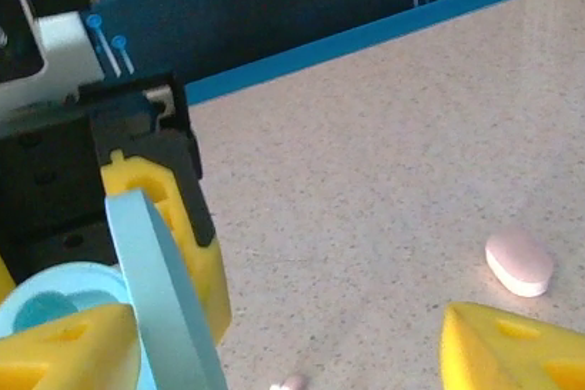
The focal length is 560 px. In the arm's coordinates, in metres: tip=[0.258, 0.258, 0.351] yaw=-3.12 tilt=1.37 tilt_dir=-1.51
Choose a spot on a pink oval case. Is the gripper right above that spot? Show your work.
Pink oval case: at (520, 263)
Where the gripper would land: below the image
Offset right in the image: about 0.133 m
Offset up in the image: about 0.231 m
Image right, in the arm's axes = (cos(yaw), sin(yaw)) = (cos(-3.12), sin(-3.12)) = (-1.000, -0.022)
Image up, in the arm's axes = (-sin(yaw), cos(yaw)) = (0.022, -1.000)
Move = offset right * image right + offset up * image up = 0.133 * (-1.000, -0.022) + 0.231 * (0.022, -1.000) = (-0.128, -0.234) m
New position = tip + move = (0.258, 0.258) + (-0.128, -0.234) = (0.130, 0.024) m
Length of the move = sqrt((-0.128)^2 + (-0.234)^2) = 0.267 m
Lined up (within 0.02 m)? 0.267 >= 0.02, so no
